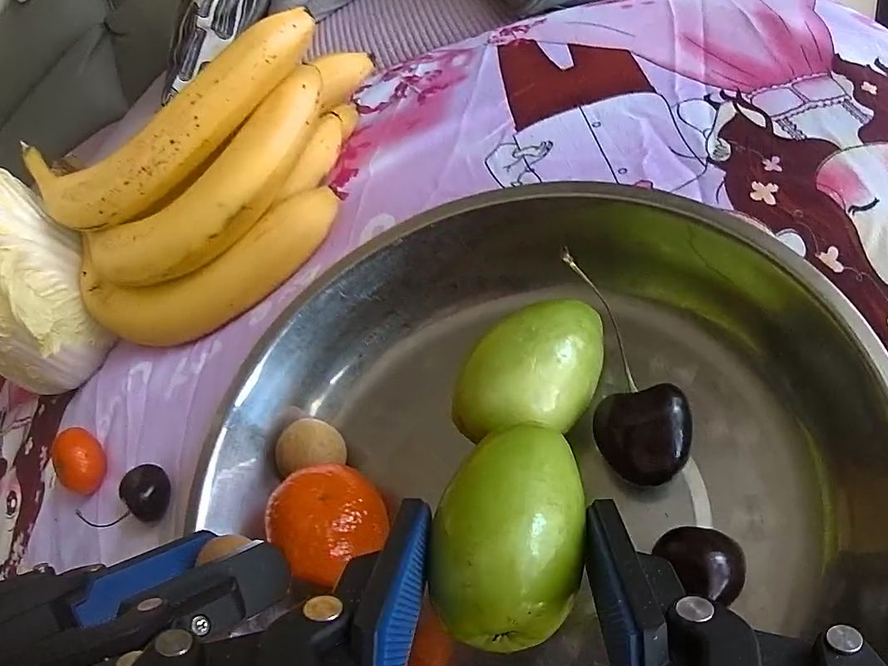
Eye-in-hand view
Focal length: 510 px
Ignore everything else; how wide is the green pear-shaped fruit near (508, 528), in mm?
34

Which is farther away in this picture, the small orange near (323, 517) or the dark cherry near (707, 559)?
small orange

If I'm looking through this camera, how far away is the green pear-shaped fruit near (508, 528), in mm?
105

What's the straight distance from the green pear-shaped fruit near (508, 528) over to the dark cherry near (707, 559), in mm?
56

